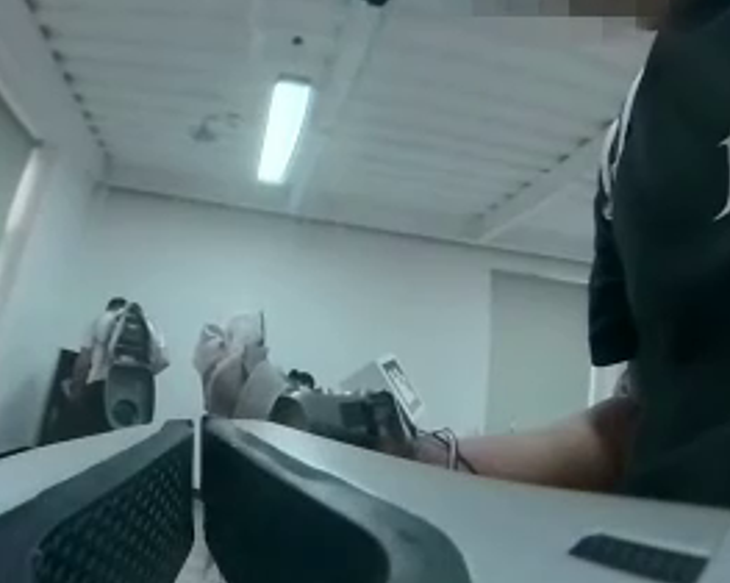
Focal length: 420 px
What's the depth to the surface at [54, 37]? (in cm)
Roughly 165.9cm

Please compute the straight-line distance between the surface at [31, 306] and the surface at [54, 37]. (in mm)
Roughly 2009mm

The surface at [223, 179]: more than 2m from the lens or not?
Yes

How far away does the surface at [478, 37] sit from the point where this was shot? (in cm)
Roughly 201.3cm

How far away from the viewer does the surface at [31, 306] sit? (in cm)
Roughly 247.7cm

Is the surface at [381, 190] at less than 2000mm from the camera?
No

